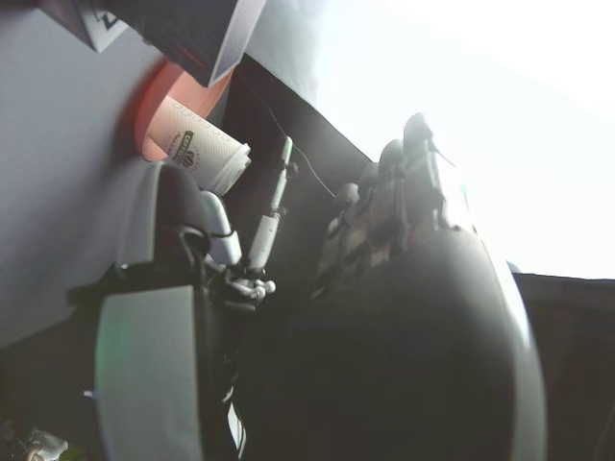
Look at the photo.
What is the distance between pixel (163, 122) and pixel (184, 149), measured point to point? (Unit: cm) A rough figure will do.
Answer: 4 cm
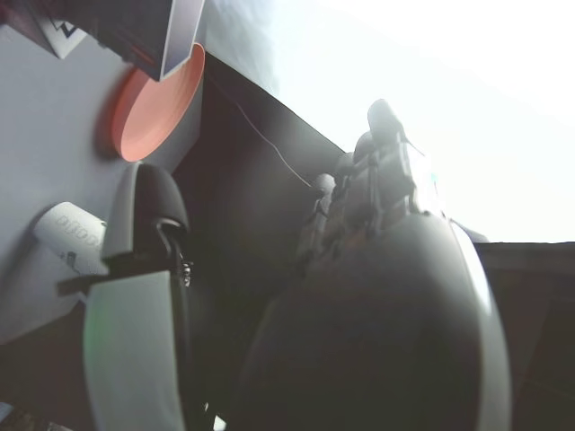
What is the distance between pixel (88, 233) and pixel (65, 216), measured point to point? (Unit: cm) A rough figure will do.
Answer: 4 cm
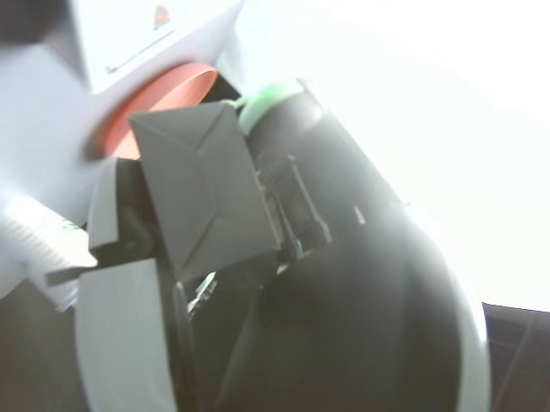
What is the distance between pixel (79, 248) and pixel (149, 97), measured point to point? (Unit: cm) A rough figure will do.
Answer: 21 cm
